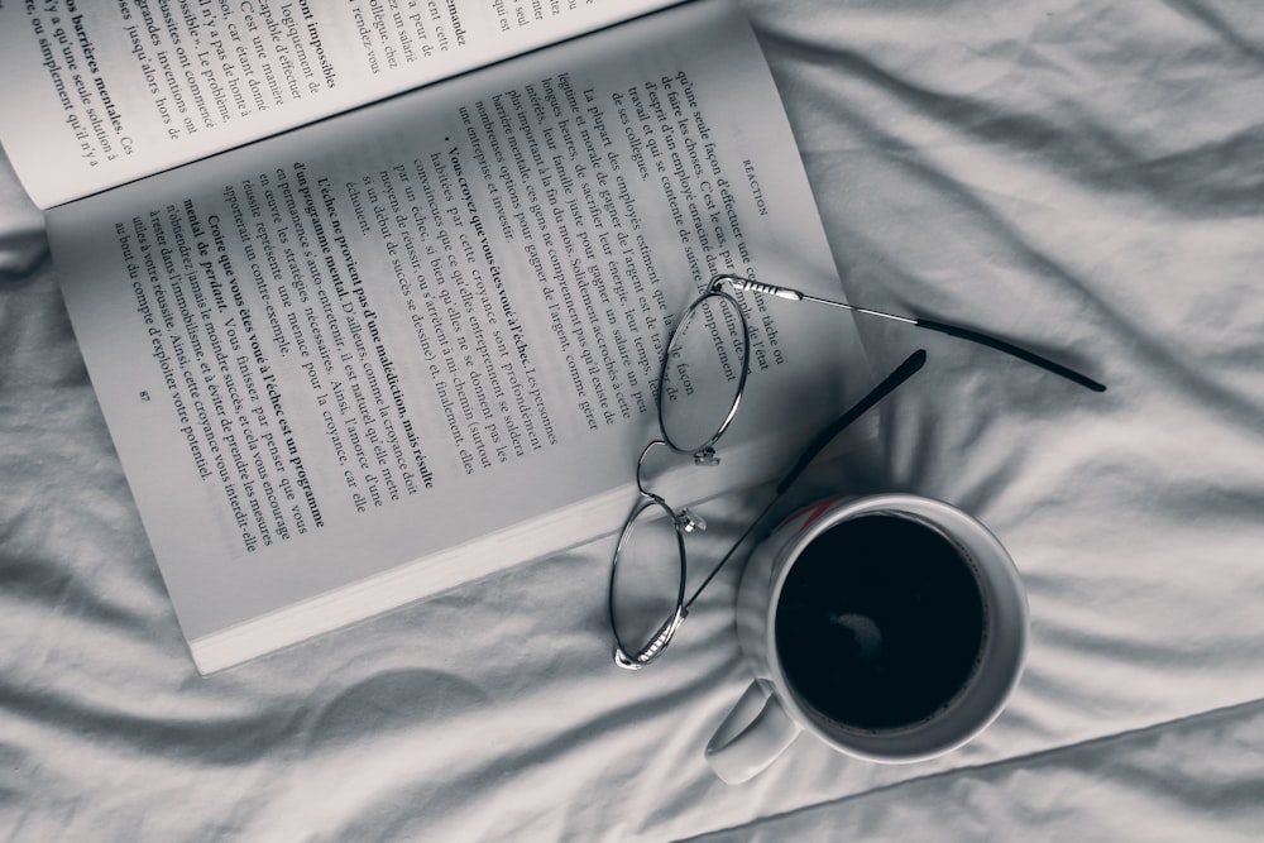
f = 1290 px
**In this picture, how far from the camera is the eyeglasses? Round it.**
17 inches or so.

**Could you check if the eyeglass frame is closer to the camera than 10 inches? (Y/N)**
N

**Determine whether the eyeglass temple arm at pixel (922,324) is located at a distance greater than 30 inches from the camera. (Y/N)**
N

**Please verify whether the lens is less than 30 inches from the white coffee mug. (Y/N)**
Y

**For the log: distance between the eyeglasses at pixel (697,434) and the black coffee at pixel (880,623)? Round it.**
I'd say 3 inches.

